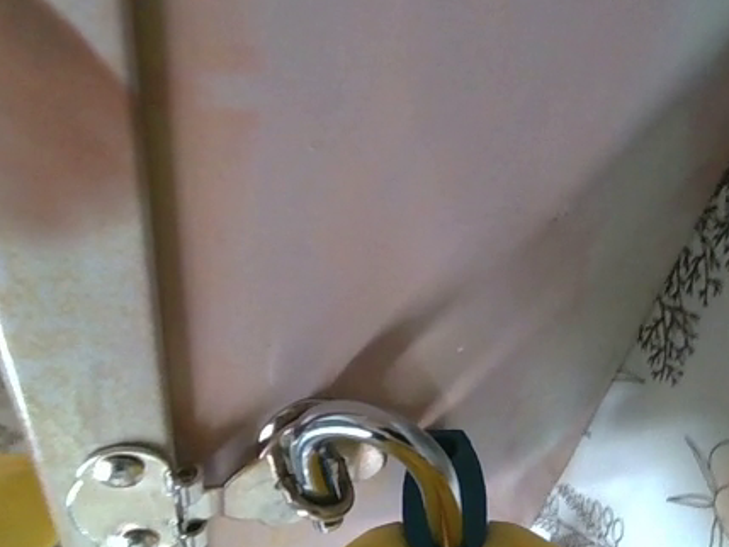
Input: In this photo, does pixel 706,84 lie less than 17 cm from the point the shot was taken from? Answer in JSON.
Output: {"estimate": true}
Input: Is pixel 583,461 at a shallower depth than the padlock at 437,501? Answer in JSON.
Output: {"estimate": false}
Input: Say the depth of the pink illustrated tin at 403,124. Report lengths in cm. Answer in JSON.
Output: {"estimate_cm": 6.3}
